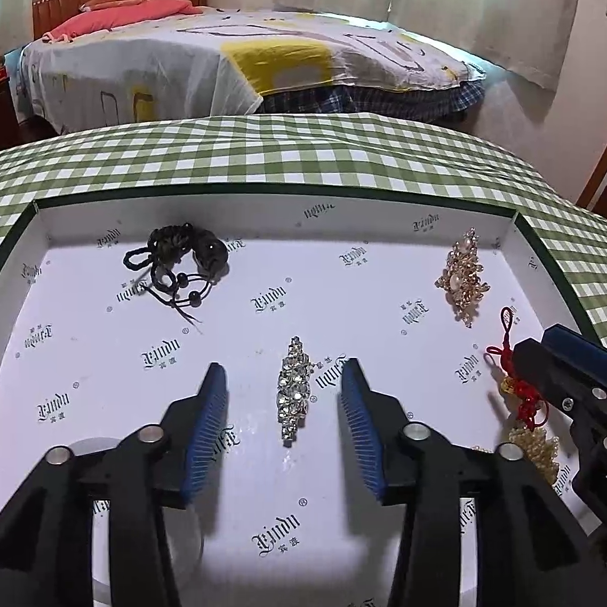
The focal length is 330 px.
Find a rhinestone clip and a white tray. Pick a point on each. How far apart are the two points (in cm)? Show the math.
Rhinestone clip: at (295, 391), depth ≈ 13.0 cm
White tray: at (13, 273), depth ≈ 13.6 cm
Gap in the image plane ≈ 16.5 cm
Depth gap = 13.6 − 13.0 = 0.6 cm
Distance = √(gap in the image plane² + depth gap²) = √(16.5² + 0.6²) = 16.5 cm
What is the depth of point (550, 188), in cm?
37.8
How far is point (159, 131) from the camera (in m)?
0.296
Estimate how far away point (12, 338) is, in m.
0.130
